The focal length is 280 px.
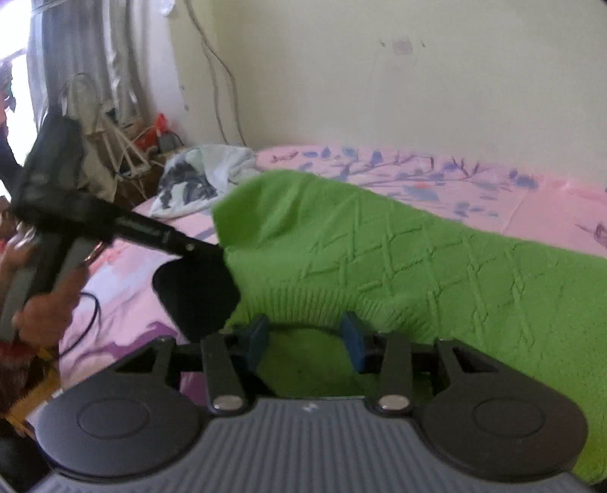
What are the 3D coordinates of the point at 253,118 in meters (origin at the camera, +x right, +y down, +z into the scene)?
(-0.168, -0.381, 0.728)

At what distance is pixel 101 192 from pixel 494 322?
0.857 m

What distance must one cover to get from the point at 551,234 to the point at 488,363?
26.3 cm

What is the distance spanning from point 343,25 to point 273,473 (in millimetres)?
601

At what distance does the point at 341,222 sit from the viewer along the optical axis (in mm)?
202

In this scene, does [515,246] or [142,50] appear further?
[142,50]

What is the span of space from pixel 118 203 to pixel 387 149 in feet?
2.280

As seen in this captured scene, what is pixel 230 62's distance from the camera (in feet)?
2.147

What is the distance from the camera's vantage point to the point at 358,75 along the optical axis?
1.497 feet

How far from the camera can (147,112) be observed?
860 mm

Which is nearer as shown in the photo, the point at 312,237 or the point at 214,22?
the point at 312,237

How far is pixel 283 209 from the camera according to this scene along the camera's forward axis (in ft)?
0.769

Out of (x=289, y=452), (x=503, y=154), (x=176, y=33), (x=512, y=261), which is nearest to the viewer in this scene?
(x=289, y=452)

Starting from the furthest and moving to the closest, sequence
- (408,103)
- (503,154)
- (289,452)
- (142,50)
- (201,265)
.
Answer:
(142,50), (408,103), (503,154), (201,265), (289,452)

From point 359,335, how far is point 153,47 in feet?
3.379

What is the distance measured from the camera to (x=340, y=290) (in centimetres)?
15.0

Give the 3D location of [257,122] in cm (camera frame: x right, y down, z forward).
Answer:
(-15.5, -36.5, 72.5)

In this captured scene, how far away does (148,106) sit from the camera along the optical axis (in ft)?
2.811

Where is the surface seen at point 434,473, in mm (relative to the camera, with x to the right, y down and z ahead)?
(21, 38, 34)

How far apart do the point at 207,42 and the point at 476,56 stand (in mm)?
716

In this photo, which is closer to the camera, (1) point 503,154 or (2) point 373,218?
(2) point 373,218

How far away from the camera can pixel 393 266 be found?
0.534ft

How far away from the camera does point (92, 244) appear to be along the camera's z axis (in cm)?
15.4
